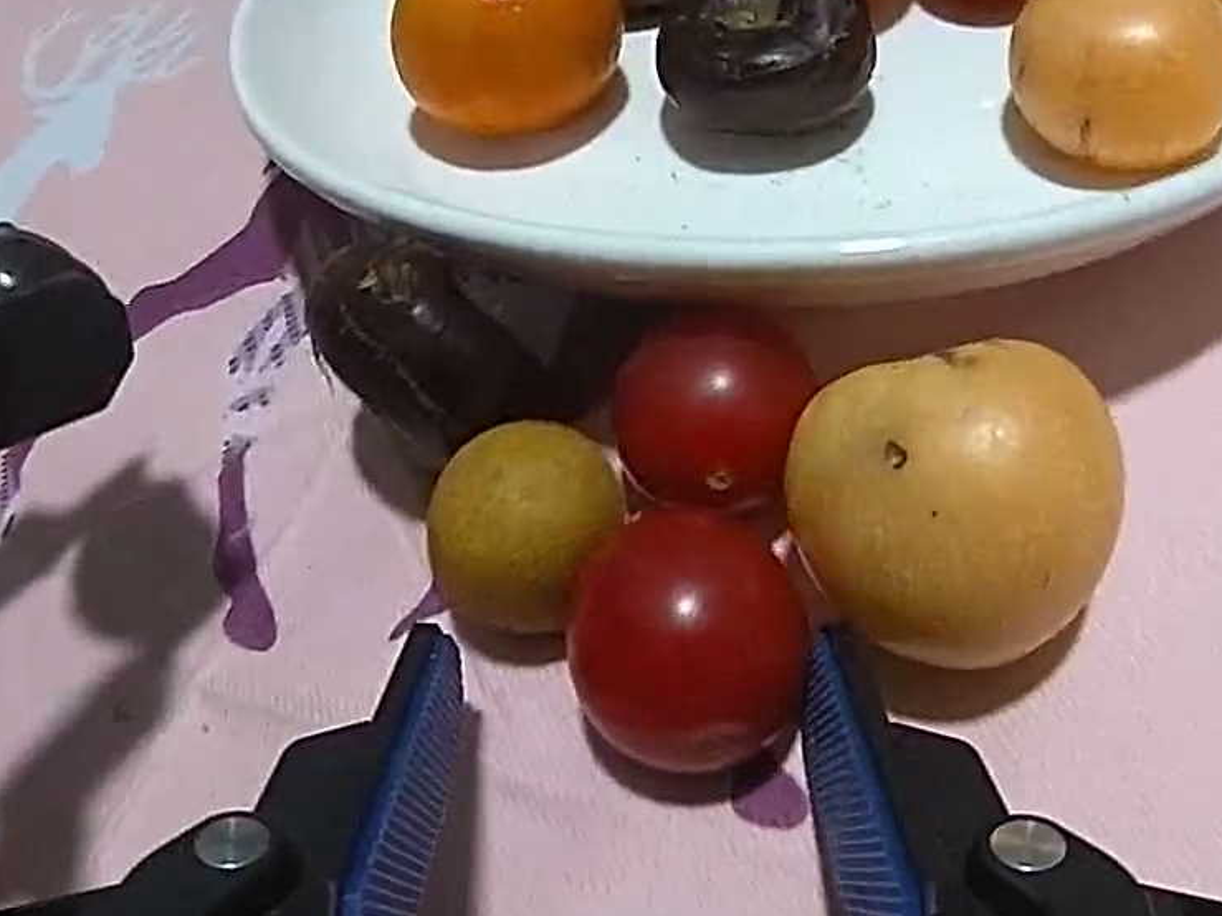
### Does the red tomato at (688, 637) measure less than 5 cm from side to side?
yep

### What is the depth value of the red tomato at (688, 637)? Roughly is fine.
4 in

